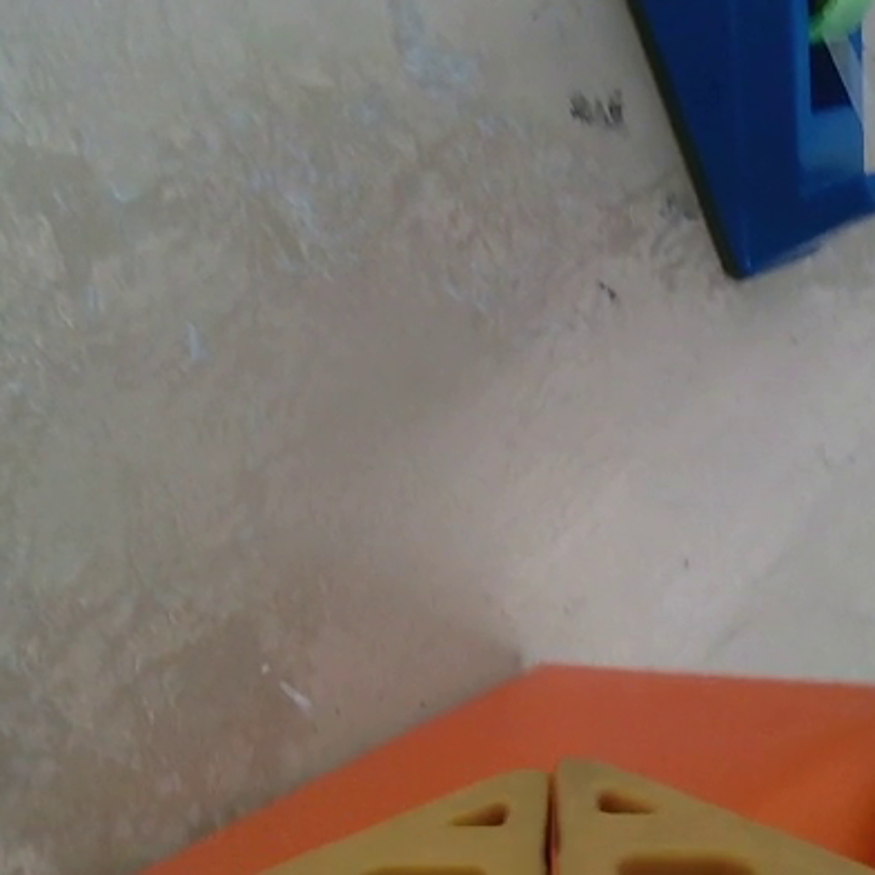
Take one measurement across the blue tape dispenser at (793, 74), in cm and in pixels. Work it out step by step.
Real span ≈ 7.8 cm
Endpoints: (671, 119), (862, 50)
Apparent span = √((862 - 671)² + (119 - 50)²) = 203 px
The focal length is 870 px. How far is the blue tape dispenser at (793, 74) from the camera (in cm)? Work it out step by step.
Depth = focal length · real span / apparent span = 870 · 7.8 / 203 = 33.4 cm
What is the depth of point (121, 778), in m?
0.208
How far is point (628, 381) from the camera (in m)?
0.326
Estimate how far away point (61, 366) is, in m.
0.213
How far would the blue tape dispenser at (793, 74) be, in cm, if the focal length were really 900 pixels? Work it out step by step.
Depth = focal length · real span / apparent span = 900 · 7.8 / 203 = 34.6 cm
